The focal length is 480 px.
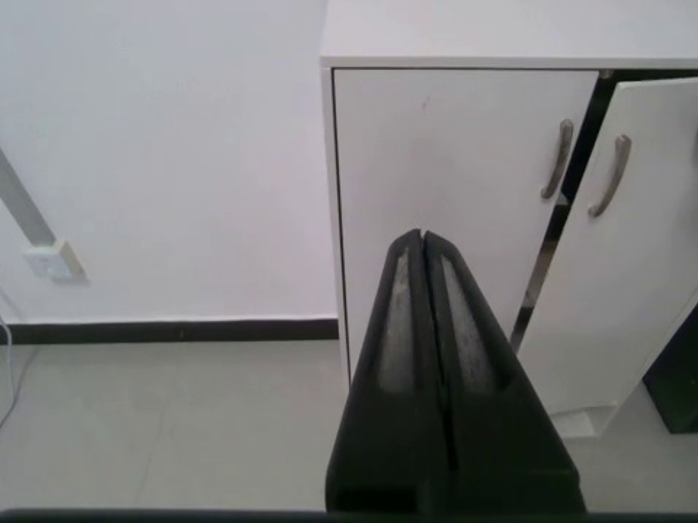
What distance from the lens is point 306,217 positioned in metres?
0.989

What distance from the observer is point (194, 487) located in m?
1.016

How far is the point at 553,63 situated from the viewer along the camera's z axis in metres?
0.459

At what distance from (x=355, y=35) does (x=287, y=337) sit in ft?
2.928

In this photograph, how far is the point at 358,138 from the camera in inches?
20.13

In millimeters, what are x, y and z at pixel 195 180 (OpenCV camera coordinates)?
(-291, -154, 934)

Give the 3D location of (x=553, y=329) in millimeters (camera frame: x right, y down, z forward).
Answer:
(338, 112, 764)

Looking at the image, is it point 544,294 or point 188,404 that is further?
point 188,404

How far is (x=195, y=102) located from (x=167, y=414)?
711 mm

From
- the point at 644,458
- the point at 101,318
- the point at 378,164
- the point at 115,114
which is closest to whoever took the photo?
the point at 378,164

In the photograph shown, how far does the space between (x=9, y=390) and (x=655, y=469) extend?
59.84 inches

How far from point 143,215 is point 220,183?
0.188 m

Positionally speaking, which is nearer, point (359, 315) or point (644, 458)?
point (359, 315)

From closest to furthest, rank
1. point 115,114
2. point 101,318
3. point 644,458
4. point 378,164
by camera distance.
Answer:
1. point 378,164
2. point 115,114
3. point 644,458
4. point 101,318

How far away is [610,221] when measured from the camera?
60.2cm

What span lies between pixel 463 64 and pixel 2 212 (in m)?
0.970

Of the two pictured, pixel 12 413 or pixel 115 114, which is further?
pixel 12 413

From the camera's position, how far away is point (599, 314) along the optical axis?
0.737 meters

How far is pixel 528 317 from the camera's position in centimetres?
77.3

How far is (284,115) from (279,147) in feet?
0.213

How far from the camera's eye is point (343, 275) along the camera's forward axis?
0.654 meters

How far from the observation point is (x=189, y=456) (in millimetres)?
1059

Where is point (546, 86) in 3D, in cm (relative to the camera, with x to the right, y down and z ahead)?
(20.2, -18.0, 47.6)
